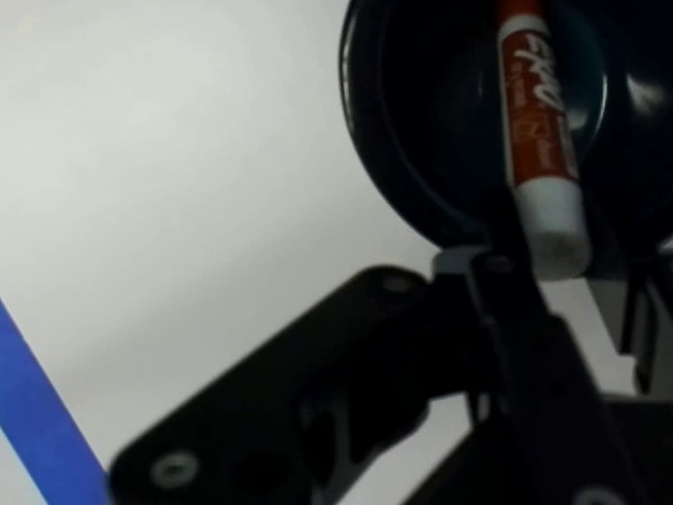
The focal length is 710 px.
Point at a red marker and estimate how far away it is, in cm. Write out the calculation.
Location: (531, 97)
Edge pixels: (504, 139), (568, 127)
Apparent size = √((568 - 504)² + (139 - 127)²) = 65 px
Physical size ≈ 1.5 cm
Depth = focal length × physical size / apparent size = 710 × 1.5 / 65 = 16.4 cm
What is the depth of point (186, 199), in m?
0.26
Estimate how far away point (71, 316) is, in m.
0.26
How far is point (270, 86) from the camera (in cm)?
26.1
